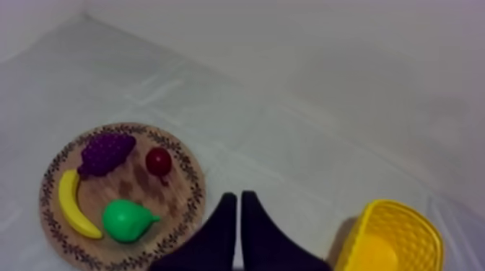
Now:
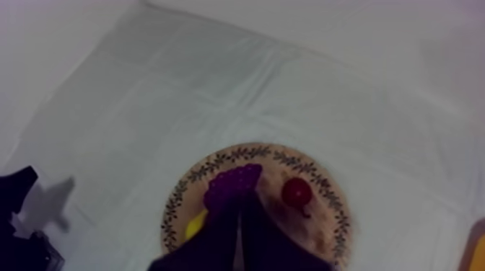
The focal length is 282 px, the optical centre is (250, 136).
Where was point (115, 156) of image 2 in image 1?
[26, 121]
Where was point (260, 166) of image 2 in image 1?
[134, 138]
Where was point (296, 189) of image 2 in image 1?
[157, 155]
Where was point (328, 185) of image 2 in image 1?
[188, 161]
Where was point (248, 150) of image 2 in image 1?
[129, 127]
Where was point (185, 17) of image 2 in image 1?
[113, 32]
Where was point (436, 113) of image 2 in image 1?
[310, 124]
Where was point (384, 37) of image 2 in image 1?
[263, 55]
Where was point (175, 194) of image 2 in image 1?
[62, 152]
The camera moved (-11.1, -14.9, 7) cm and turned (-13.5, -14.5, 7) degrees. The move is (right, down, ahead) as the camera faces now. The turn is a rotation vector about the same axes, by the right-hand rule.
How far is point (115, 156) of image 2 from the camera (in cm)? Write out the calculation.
In image 1: (26, 121)
Lens distortion: too large to triangulate
Depth ≈ 51.7 cm
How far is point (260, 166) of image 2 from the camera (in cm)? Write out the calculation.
In image 1: (134, 138)
Lens distortion: too large to triangulate
Depth ≈ 46.1 cm
